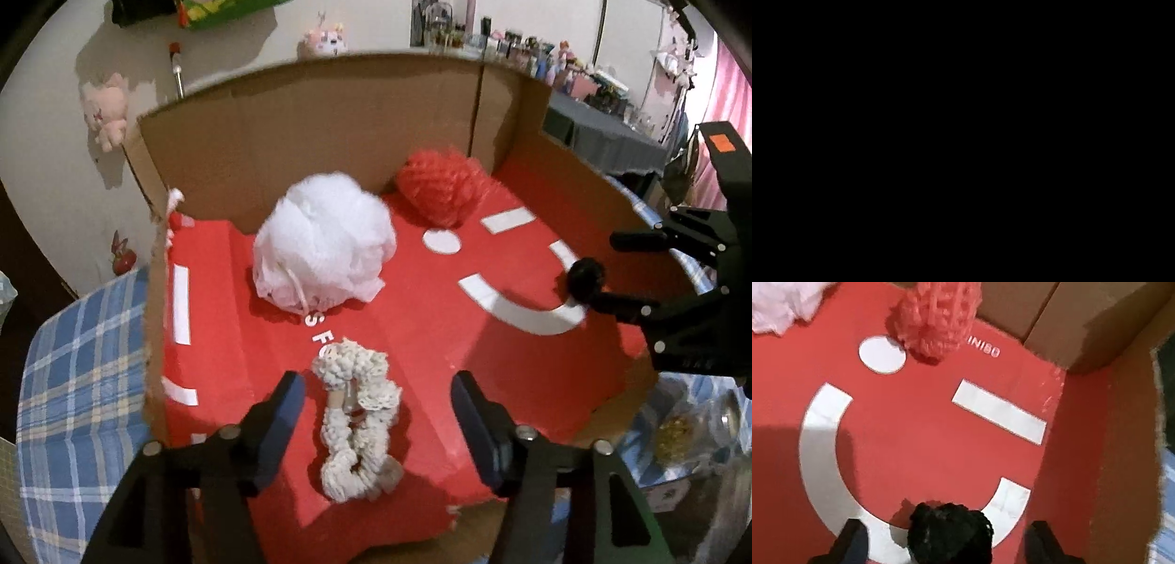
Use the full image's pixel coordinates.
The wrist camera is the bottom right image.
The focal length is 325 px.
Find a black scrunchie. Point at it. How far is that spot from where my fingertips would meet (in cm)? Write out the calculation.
Where the fingertips would meet: pixel (946, 533), depth ≈ 12.9 cm
Black scrunchie: pixel (950, 539), depth ≈ 13.1 cm
Forward = object depth − fingertip depth = 13.1 − 12.9 = 0.2 cm
Right of the fingertips ≈ 0.1 cm
Down from the fingertips ≈ 0.3 cm
Total distance = √(forward² + right² + down²) = √(0.2² + 0.1² + 0.3²) = 0.4 cm
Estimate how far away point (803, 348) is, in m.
0.194
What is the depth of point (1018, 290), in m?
0.213
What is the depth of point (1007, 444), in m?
0.202
